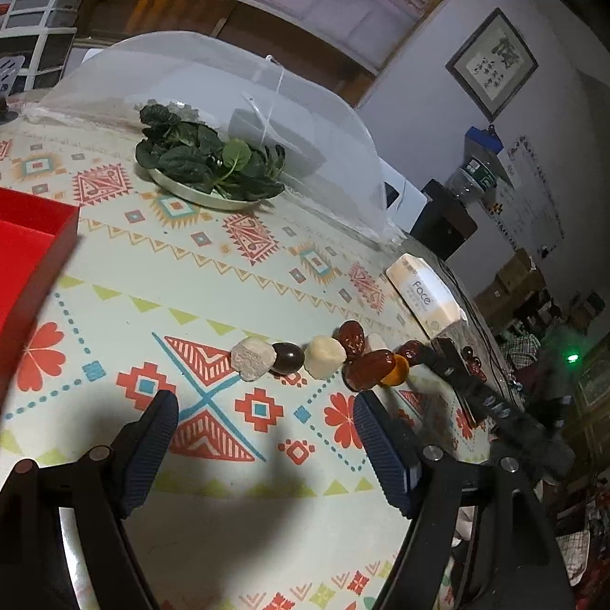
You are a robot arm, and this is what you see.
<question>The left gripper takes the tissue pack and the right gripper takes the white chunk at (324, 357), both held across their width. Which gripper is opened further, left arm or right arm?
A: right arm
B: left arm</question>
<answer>B: left arm</answer>
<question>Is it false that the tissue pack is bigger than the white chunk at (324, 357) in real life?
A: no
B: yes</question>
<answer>A: no</answer>
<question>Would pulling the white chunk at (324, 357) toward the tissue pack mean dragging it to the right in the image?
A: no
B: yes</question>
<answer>B: yes</answer>
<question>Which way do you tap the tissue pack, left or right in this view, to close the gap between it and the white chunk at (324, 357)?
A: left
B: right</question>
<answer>A: left</answer>
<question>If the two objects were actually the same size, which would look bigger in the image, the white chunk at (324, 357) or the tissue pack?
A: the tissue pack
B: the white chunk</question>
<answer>B: the white chunk</answer>
